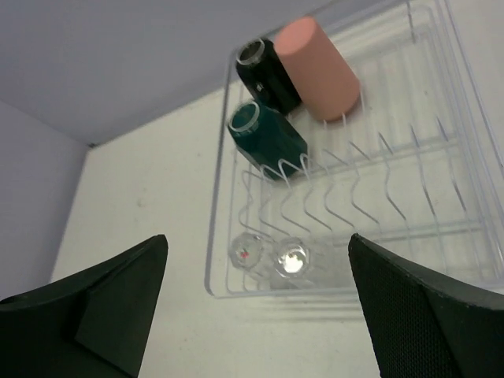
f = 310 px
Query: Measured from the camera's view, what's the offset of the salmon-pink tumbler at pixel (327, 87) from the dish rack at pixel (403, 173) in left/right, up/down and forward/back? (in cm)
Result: left by 9.0 centimeters, up by 12.1 centimeters and forward by 2.9 centimeters
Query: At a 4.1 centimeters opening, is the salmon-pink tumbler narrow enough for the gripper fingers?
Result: no
